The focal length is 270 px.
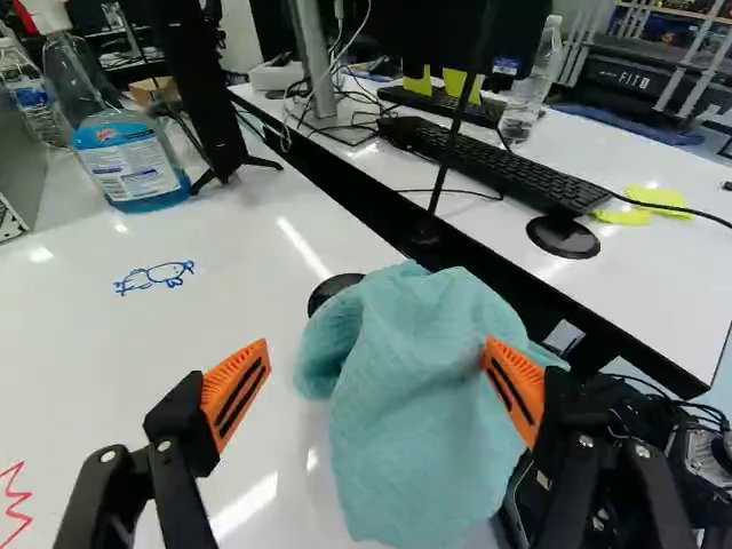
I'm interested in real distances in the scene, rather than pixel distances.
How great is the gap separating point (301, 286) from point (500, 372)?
0.735 feet

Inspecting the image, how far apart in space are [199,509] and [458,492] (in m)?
0.12

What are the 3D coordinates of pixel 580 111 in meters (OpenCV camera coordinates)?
(2.219, -1.898, 2.932)

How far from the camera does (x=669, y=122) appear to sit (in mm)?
2491

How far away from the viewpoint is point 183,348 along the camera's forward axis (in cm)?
25.5

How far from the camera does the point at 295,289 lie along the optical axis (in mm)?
306

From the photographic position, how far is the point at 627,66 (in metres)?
2.58

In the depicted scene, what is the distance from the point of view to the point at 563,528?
7.7 centimetres

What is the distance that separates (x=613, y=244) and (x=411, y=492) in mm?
394

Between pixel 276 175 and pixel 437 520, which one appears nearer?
pixel 437 520

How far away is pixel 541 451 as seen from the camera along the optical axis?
4.57 inches

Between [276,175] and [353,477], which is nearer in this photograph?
[353,477]

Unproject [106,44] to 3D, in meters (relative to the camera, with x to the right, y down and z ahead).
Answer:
(-1.411, -1.264, 1.346)

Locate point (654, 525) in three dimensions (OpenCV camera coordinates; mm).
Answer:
(83, 71, 77)

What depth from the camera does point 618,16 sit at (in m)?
2.96

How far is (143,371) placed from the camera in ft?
0.78

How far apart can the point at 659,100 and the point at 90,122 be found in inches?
155.20

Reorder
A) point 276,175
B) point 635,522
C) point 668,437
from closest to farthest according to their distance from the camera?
point 635,522
point 276,175
point 668,437

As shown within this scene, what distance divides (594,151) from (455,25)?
14.85 inches

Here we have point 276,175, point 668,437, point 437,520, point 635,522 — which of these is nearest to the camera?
point 635,522

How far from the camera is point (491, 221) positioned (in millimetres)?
385

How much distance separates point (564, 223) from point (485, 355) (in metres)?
0.32

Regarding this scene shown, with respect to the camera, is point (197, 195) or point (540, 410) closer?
point (540, 410)
